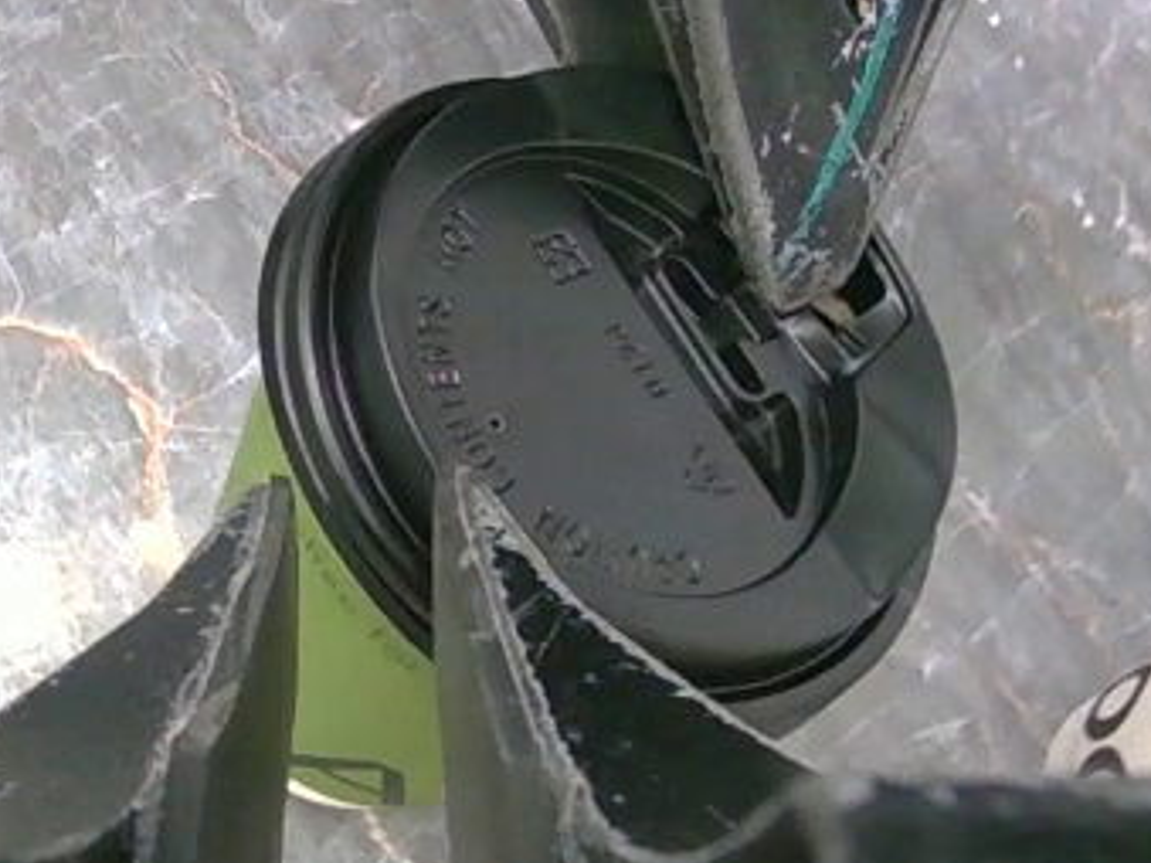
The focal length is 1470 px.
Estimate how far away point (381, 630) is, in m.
0.17
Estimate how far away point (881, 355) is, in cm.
18.2
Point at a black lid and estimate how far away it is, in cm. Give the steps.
Position in the image: (711, 443)
Edge pixels: (268, 309), (953, 433)
Size in pixels = sqrt((953 - 268)^2 + (433 - 309)^2) = 696 px
True size ≈ 8.4 cm
Distance from the camera = focal length * true size / size in pixels = 1470 * 8.4 / 696 = 17.7 cm
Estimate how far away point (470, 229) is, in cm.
17.6
